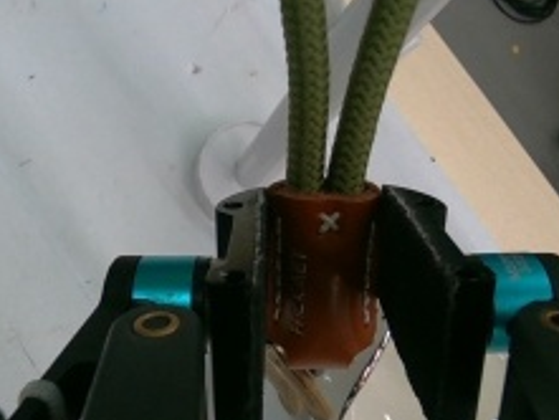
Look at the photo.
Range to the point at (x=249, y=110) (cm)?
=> Maybe 30.4 cm.
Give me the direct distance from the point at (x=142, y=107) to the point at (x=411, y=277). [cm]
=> Just about 22.9 cm.
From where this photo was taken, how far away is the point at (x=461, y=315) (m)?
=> Depth: 0.073 m.
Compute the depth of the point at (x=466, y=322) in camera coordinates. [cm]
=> About 7.4 cm.
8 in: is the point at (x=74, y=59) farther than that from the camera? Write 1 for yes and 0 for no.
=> 1
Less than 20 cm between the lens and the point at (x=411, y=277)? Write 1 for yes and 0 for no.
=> 1
